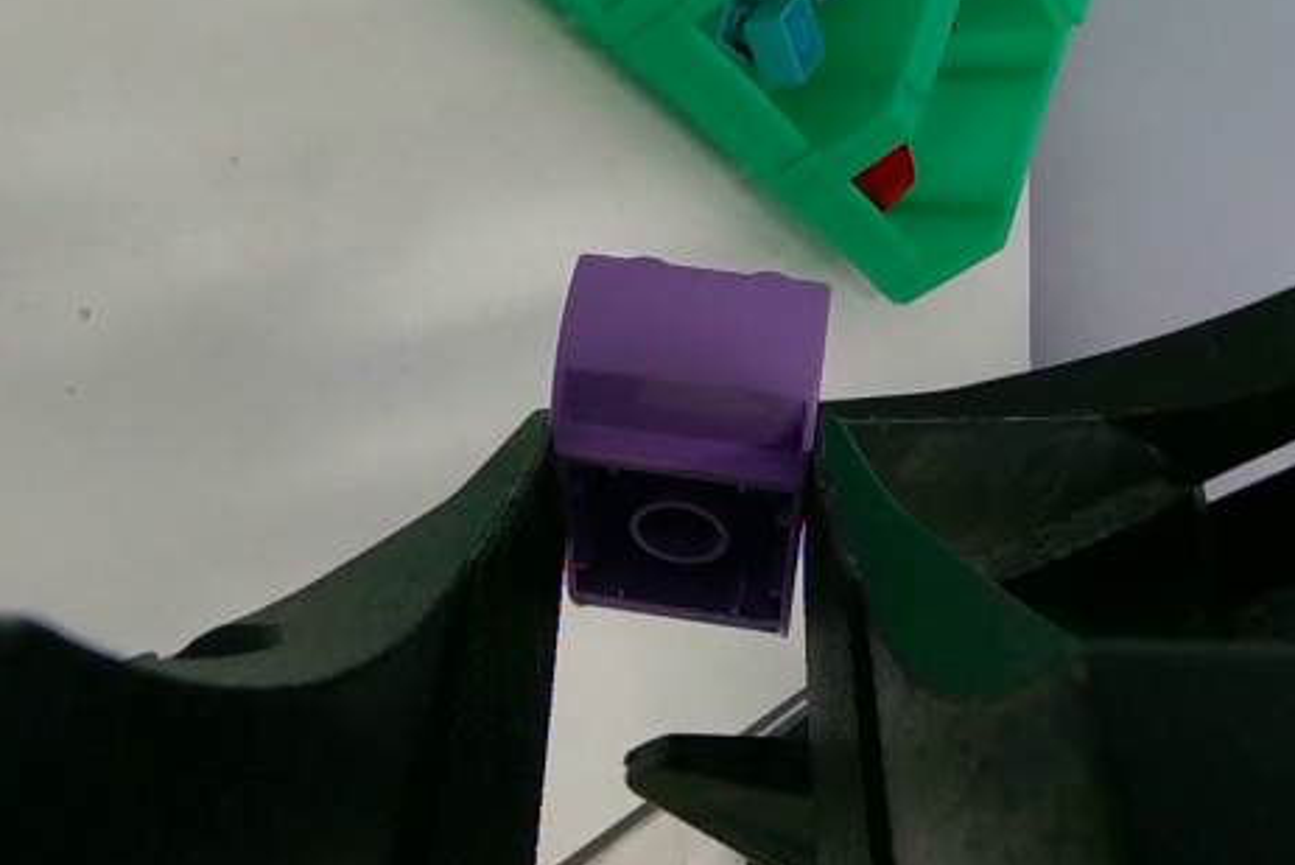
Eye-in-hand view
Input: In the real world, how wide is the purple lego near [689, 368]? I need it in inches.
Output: 1.2 in
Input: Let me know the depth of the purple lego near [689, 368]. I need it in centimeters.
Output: 12.7 cm
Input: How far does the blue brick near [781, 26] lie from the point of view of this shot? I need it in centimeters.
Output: 46.5 cm
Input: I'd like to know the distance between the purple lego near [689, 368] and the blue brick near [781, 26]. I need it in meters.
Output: 0.360 m
